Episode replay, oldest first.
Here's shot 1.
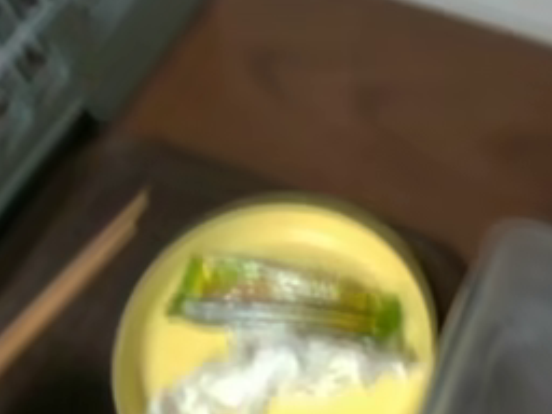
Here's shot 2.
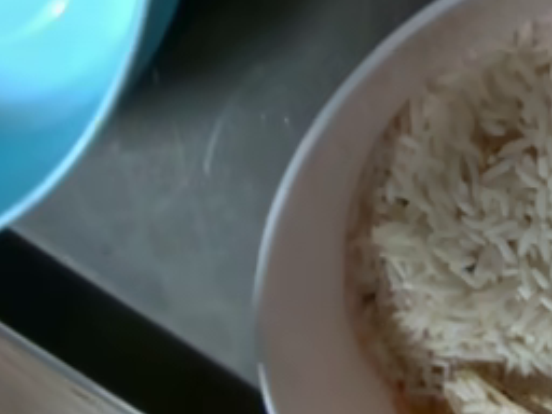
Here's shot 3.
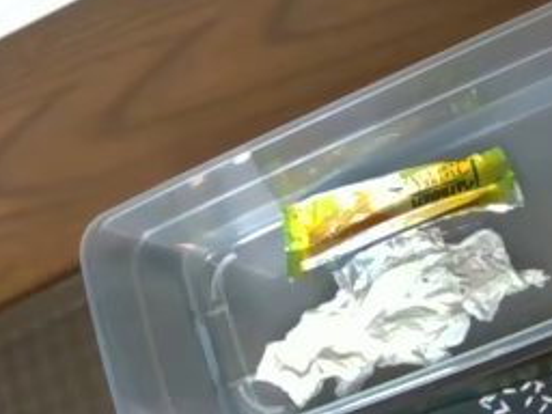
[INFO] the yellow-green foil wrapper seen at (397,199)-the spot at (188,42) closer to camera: yellow-green foil wrapper seen at (397,199)
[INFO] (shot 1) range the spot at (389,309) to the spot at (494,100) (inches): 7
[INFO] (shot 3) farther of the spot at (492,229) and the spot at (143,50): spot at (143,50)
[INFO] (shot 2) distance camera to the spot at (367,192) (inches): 5
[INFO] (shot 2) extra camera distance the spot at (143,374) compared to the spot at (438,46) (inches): 2
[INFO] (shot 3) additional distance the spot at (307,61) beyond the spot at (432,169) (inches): 3
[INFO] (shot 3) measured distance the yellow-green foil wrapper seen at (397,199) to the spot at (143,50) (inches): 9
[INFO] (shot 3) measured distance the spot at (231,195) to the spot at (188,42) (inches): 6
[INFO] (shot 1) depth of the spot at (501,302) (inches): 15
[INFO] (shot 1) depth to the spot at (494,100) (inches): 20
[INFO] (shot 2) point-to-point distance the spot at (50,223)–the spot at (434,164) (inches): 3
